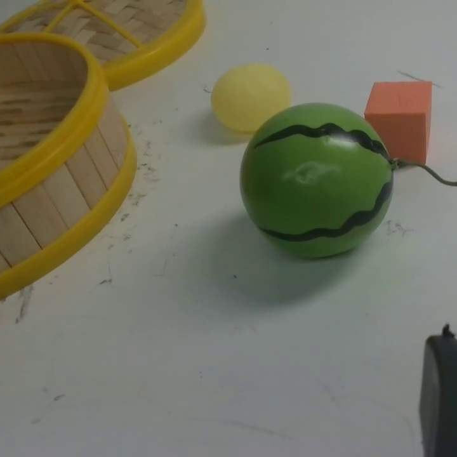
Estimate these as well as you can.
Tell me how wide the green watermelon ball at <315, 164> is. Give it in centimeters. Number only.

7.3

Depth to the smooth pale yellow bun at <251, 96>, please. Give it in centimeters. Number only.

37.9

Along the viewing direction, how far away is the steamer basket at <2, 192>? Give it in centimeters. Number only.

29.5

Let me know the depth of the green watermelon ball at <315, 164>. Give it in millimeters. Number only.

255

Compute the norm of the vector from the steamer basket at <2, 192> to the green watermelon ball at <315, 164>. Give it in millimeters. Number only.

163

